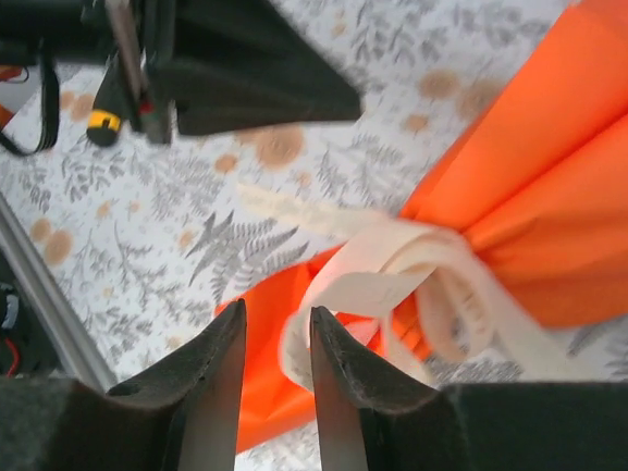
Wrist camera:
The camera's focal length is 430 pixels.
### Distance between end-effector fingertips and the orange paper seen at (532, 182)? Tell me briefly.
The distance from the fingertips to the orange paper seen at (532, 182) is 17.4 cm.

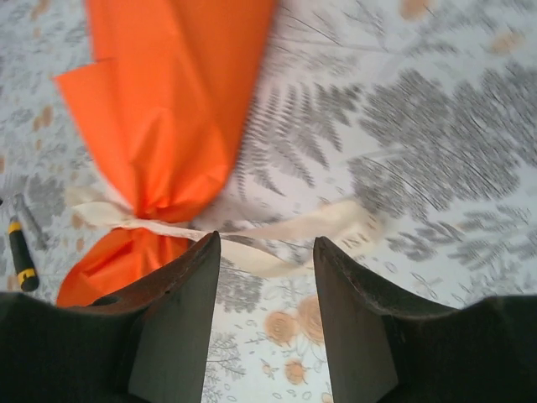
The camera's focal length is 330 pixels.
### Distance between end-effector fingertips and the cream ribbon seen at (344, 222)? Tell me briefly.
The distance from the fingertips to the cream ribbon seen at (344, 222) is 12.8 cm.

